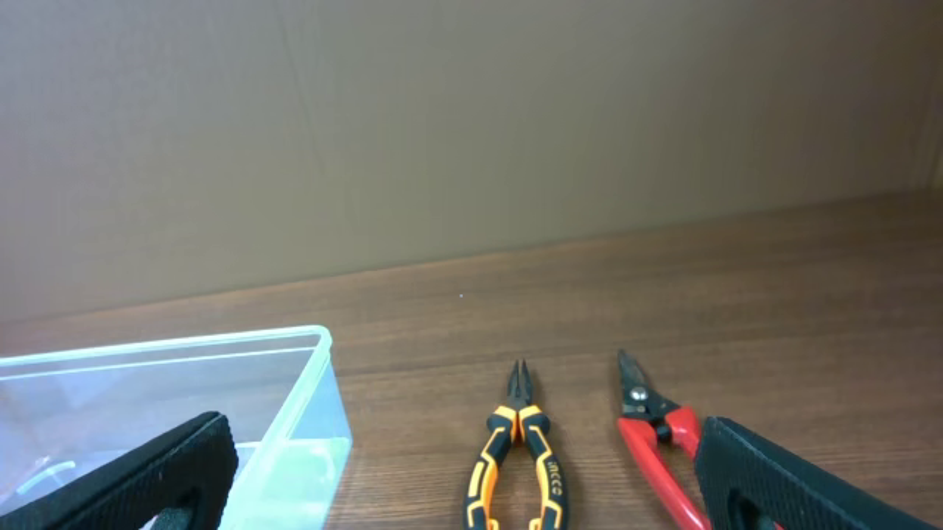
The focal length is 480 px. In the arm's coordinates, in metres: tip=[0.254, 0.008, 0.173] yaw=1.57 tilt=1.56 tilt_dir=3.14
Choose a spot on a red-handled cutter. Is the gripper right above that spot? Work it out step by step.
Red-handled cutter: pixel (656, 421)
Going straight down, the gripper lands: below the image
Offset right in the image ~ 0.096 m
Offset up in the image ~ 0.171 m
Image right, in the arm's axes = (cos(yaw), sin(yaw)) = (cos(1.57), sin(1.57)) = (0.001, 1.000)
Image up, in the arm's axes = (-sin(yaw), cos(yaw)) = (-1.000, 0.001)
Move = offset right * image right + offset up * image up = 0.096 * (0.001, 1.000) + 0.171 * (-1.000, 0.001) = (-0.171, 0.096) m
Goal = tip + move = (0.254, 0.008) + (-0.171, 0.096) = (0.083, 0.104) m
Length of the move = sqrt((-0.171)**2 + 0.096**2) = 0.196 m
Lined up (within 0.02 m)? 0.196 >= 0.02, so no
